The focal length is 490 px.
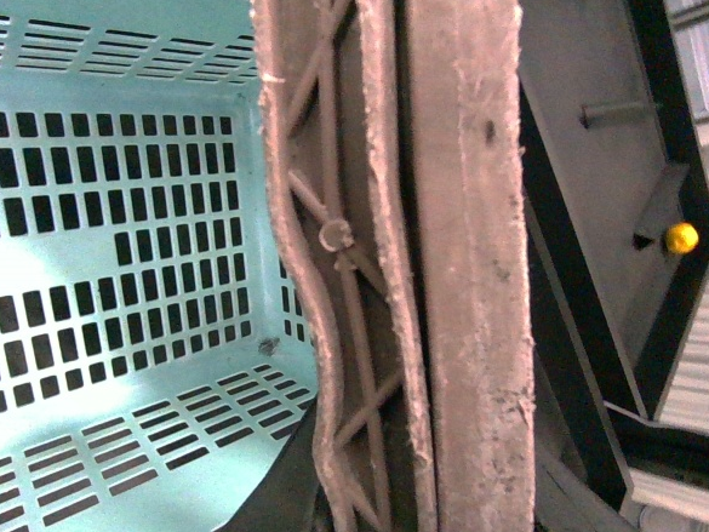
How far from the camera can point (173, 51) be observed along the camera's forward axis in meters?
0.25

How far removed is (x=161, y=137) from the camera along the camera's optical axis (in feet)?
1.04

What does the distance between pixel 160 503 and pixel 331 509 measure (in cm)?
22.7

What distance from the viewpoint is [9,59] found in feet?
0.75

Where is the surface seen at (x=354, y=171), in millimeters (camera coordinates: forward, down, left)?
(75, -15, 0)

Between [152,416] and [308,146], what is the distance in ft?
0.98

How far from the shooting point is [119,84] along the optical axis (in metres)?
0.28

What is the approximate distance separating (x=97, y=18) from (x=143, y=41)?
0.03 metres

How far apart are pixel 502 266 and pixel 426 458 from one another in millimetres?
29

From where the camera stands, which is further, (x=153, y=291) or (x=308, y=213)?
(x=153, y=291)

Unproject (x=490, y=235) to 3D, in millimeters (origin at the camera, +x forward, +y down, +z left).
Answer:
(67, -4, -19)

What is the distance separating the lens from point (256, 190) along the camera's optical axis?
1.197 ft

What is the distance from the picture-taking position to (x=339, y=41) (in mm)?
72

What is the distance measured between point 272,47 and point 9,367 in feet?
0.96

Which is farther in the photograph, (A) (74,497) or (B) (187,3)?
(A) (74,497)

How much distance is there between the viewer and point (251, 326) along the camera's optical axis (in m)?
0.38

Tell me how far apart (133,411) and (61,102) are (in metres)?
0.20

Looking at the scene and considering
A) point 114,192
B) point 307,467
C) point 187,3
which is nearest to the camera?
point 307,467

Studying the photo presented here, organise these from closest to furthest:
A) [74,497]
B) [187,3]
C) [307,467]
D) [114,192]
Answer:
[307,467]
[187,3]
[74,497]
[114,192]

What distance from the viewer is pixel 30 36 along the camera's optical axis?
0.21 m

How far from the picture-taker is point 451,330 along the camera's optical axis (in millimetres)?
70

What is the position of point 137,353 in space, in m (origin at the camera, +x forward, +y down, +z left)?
(0.324, 0.059, 0.146)

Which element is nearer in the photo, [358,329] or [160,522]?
[358,329]
